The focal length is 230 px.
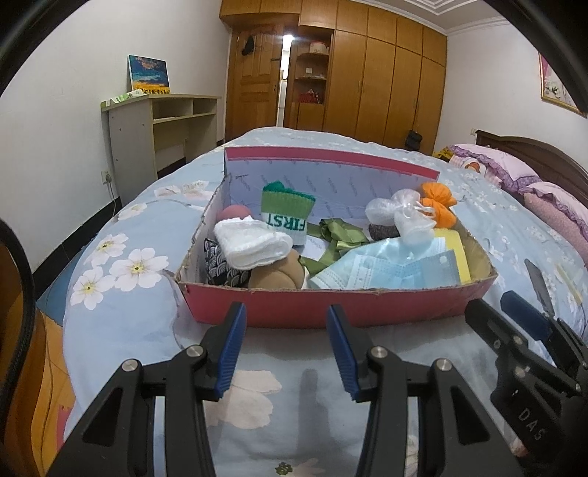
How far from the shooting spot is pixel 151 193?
330 millimetres

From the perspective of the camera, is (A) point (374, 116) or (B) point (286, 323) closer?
(B) point (286, 323)

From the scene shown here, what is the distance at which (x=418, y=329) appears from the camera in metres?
0.16

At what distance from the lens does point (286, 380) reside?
12.6cm

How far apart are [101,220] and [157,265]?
140.3cm

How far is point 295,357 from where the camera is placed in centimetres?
14.0

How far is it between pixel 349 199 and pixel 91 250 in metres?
0.35

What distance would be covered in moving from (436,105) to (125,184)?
11.907 ft

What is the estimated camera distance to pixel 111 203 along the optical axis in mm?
1158

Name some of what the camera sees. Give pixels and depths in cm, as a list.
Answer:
- green-and-white sock (288, 212): 21.0 cm

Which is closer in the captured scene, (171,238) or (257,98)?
(171,238)

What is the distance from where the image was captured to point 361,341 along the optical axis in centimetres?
8.3

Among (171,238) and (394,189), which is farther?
(394,189)

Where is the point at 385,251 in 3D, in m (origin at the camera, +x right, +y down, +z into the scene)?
(0.080, 0.001, 0.165)

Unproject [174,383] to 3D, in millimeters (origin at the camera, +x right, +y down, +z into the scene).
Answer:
(-35, 42, 56)

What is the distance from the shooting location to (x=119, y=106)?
0.84 meters

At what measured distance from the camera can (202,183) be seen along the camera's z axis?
1.141 ft

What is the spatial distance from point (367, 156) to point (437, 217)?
0.11 metres
